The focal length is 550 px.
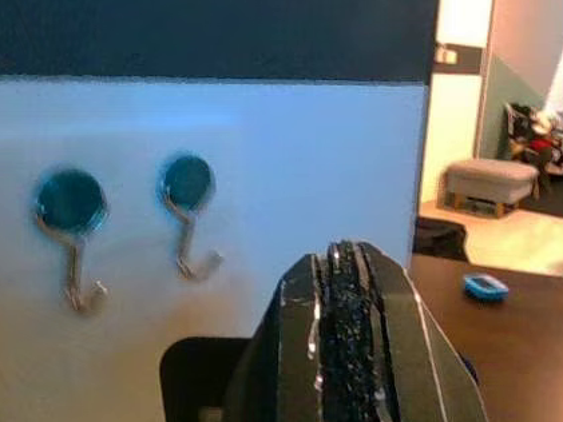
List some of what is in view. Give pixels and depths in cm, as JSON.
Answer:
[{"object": "round blue-capped metal hooks", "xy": [70, 211], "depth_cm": 13.6}]

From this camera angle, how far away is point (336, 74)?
213 millimetres

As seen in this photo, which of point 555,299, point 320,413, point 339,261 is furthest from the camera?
point 555,299

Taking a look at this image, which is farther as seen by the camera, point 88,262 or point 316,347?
point 88,262

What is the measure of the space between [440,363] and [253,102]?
0.411 ft

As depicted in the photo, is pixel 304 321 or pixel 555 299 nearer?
pixel 304 321

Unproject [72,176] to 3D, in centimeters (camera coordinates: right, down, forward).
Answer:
(-5.2, -0.8, 13.6)

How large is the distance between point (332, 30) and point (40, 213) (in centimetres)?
12.9

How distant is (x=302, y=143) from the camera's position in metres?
0.204

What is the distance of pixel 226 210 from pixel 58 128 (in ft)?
0.201

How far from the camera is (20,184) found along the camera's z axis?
0.127 metres

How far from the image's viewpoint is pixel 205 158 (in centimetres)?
16.7

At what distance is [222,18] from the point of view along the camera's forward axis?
0.550ft

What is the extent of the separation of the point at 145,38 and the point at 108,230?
5.4 centimetres

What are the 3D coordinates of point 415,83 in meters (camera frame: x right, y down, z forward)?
(0.064, -0.061, 0.258)

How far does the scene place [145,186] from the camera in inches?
5.98

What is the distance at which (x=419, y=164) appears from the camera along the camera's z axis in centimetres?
27.8

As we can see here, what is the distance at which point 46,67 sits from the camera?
0.422 feet
